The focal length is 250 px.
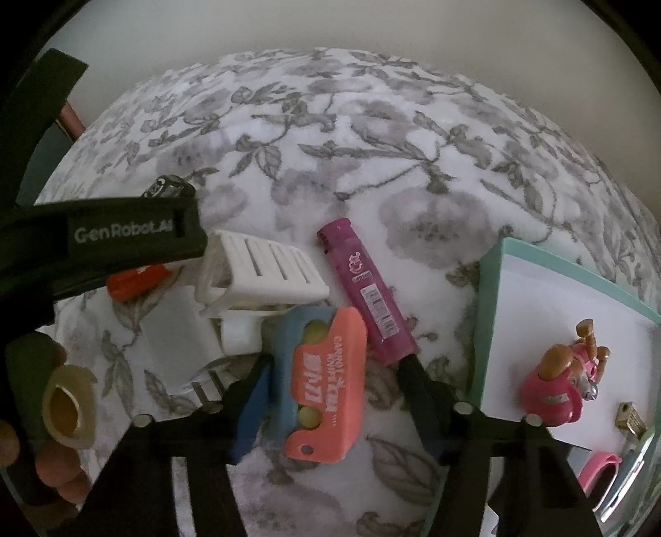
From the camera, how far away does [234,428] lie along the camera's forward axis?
65mm

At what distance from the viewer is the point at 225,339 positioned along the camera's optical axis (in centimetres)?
10.6

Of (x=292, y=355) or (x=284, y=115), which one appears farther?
(x=284, y=115)

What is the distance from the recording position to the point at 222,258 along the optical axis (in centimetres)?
8.5

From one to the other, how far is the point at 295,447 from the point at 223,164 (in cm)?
19.7

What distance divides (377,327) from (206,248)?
0.272 ft

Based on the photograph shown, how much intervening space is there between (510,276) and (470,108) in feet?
0.64

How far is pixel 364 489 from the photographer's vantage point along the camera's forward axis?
0.329 ft

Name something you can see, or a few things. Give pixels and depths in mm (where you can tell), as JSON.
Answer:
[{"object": "white rack", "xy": [260, 273], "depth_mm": 89}, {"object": "tape roll", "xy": [68, 407]}, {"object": "tray", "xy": [490, 314], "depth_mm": 102}, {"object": "orange case", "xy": [326, 388], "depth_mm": 98}, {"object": "pink toy dog", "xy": [558, 388]}, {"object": "lighter", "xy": [366, 289], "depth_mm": 124}]

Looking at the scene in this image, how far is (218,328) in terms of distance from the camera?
4.39 inches

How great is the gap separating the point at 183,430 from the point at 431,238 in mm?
151

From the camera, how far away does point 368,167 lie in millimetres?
155

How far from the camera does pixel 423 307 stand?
0.13 metres

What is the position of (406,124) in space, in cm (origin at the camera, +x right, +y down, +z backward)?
(5.9, -14.0, -17.4)

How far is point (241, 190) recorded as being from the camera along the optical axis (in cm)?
15.9

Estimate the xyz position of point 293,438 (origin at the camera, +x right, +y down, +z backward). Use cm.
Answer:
(-1.7, 6.1, -9.3)

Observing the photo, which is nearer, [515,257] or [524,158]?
[515,257]

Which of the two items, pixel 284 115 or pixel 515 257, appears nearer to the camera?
pixel 515 257
